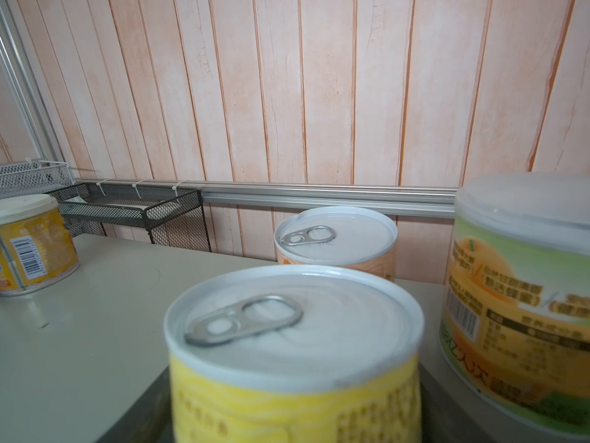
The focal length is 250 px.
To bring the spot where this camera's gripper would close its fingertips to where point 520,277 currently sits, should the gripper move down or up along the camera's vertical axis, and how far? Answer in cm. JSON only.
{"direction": "up", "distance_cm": 2.9}

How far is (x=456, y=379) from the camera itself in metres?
0.132

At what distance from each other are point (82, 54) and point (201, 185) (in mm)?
367

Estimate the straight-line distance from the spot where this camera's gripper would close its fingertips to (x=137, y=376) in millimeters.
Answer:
110

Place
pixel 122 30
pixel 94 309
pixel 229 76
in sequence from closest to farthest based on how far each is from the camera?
pixel 94 309, pixel 229 76, pixel 122 30

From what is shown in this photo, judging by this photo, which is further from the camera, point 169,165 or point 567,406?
point 169,165

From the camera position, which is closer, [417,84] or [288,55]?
[417,84]

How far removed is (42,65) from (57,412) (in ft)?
2.340

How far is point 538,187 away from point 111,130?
67.1 cm

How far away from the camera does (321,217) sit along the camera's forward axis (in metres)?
0.176

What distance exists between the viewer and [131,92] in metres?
0.471

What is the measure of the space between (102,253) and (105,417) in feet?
0.722

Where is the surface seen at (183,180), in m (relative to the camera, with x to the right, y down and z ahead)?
(-0.215, -0.074, 0.471)

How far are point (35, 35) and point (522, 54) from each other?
844 millimetres

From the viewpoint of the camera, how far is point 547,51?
258 mm

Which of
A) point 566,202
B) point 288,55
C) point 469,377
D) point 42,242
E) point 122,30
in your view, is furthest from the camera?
point 122,30

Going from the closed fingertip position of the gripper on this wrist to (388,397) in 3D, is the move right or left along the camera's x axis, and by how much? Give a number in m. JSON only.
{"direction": "right", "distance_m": 0.022}

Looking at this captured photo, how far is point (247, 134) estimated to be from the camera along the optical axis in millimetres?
417

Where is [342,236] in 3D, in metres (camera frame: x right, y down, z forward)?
(0.028, 0.008, 0.149)

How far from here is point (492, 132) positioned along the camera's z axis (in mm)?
297

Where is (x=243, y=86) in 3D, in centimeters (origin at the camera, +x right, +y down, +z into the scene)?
(-8.4, -20.3, 39.2)

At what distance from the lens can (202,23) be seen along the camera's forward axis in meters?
0.381

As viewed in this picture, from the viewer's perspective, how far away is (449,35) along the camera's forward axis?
28.2 centimetres

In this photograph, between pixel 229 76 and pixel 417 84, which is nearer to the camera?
pixel 417 84

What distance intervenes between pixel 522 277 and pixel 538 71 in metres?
0.296

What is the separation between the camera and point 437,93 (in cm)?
30.4

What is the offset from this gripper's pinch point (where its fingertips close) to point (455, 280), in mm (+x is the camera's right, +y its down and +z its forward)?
(84, -21, 32)
